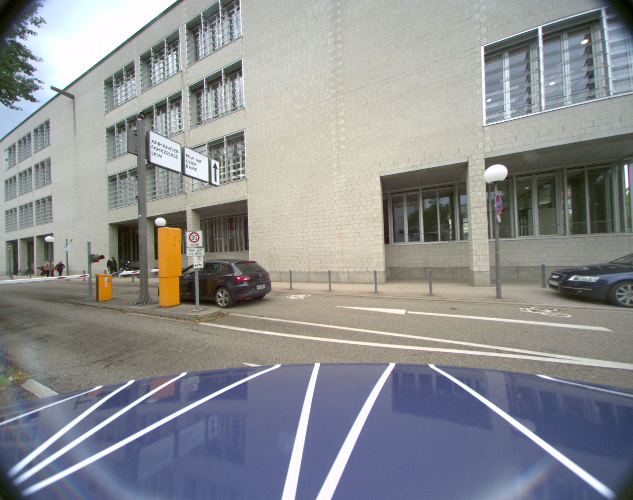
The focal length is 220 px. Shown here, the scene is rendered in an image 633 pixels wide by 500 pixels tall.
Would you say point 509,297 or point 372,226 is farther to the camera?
point 372,226

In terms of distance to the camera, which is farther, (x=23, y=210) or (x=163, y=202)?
(x=23, y=210)

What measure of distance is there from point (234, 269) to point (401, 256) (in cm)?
871

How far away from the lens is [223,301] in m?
6.34

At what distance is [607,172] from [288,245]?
13.8 m

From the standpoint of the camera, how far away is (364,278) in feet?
33.0

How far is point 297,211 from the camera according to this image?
11.5 metres

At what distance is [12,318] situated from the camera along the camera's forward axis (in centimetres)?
654

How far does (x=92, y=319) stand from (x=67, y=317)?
3.62 ft

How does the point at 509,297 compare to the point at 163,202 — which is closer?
the point at 509,297

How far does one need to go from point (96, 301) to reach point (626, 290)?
16.3 m

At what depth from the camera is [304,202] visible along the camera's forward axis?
1129 cm

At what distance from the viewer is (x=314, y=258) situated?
11.1 metres

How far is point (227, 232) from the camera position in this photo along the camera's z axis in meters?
17.6

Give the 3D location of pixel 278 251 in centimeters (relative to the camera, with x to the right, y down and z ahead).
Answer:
(-214, -8, 1199)

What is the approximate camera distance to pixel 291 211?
11.6 metres

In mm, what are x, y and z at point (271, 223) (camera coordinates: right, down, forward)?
(-2515, -1552, 12150)

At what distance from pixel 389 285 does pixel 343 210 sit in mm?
4358

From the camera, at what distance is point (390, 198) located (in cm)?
1241

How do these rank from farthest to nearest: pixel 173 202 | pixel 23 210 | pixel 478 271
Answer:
1. pixel 23 210
2. pixel 173 202
3. pixel 478 271

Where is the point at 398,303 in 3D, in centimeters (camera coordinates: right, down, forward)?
(268, 170, 740)

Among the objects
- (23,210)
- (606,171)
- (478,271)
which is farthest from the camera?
(23,210)

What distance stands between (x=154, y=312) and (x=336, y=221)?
25.1ft
